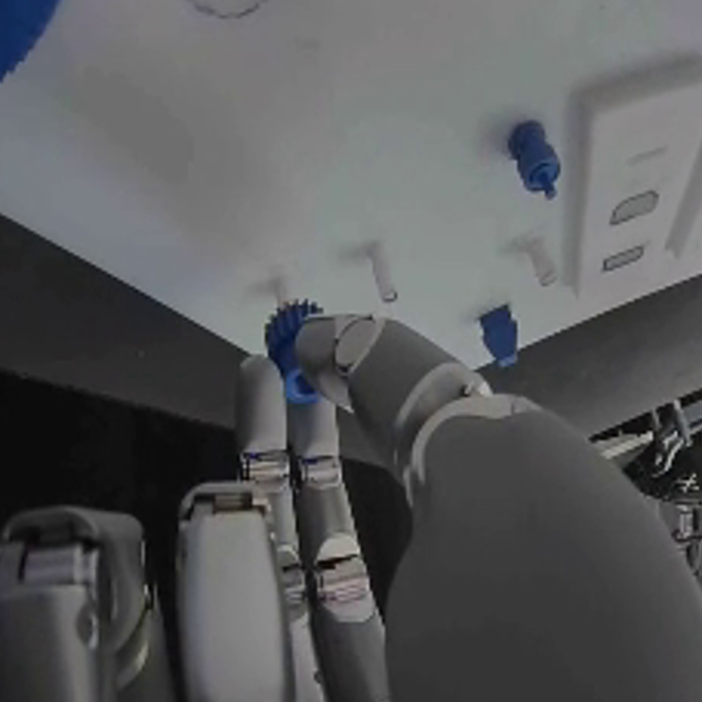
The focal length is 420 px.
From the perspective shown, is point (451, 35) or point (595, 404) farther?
point (595, 404)

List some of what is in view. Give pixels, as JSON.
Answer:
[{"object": "small gear", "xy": [294, 321]}]

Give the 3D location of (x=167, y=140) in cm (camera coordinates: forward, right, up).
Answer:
(10.5, -4.9, 4.7)

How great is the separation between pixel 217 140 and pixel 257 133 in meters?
0.011

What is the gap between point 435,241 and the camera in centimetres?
16.7

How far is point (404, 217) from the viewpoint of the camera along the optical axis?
0.153m

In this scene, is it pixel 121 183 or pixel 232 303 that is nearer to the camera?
pixel 121 183

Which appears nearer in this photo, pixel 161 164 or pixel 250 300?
pixel 161 164

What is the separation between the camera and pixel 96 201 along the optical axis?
11.0cm

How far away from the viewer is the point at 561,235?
176mm

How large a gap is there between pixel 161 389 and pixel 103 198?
4.43 inches

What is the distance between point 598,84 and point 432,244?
0.080m

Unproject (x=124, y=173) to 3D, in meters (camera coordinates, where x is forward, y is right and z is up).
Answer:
(0.108, -0.063, 0.042)

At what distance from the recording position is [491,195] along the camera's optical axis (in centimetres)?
15.1

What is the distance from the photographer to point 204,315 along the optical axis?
16.6 centimetres

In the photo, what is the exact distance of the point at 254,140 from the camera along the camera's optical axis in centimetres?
11.4

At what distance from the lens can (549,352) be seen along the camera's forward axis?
0.299 m

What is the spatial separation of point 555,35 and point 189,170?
0.106 meters
